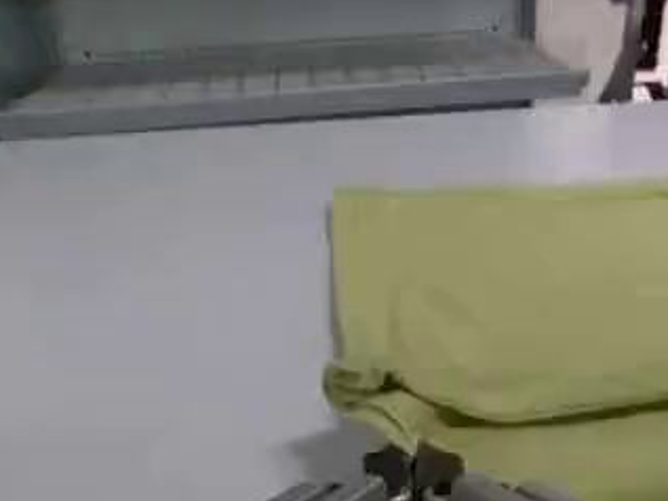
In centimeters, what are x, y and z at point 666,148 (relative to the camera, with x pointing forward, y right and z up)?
(54.9, 26.7, 8.2)

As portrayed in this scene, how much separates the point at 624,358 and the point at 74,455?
0.741 ft

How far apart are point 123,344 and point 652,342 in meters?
0.24

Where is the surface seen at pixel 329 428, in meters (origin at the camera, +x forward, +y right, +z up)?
(0.271, -0.001, -0.070)

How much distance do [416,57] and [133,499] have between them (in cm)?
110.3

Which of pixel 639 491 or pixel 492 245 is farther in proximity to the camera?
pixel 492 245

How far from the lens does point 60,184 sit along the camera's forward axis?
56.4 centimetres

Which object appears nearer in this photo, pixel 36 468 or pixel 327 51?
pixel 36 468

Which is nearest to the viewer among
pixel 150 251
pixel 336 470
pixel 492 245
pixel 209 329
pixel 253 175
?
pixel 336 470

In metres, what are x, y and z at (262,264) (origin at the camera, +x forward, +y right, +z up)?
(0.407, -0.041, -0.008)

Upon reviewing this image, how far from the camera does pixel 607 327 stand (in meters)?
0.31

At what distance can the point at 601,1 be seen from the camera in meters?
1.38

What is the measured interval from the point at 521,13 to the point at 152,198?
3.559 feet

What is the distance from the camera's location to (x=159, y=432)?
276 millimetres

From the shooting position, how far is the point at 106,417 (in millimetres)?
287

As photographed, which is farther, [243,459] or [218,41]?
[218,41]

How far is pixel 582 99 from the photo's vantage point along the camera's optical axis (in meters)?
1.45

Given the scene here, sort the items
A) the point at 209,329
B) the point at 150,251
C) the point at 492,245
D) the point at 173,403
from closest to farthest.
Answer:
the point at 173,403 < the point at 209,329 < the point at 492,245 < the point at 150,251

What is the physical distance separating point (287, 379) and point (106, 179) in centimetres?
32.5

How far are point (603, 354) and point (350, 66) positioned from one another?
0.98 metres

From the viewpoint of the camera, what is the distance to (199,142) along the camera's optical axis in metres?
0.65

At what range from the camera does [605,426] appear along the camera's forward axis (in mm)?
253

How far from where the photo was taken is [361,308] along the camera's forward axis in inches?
13.18
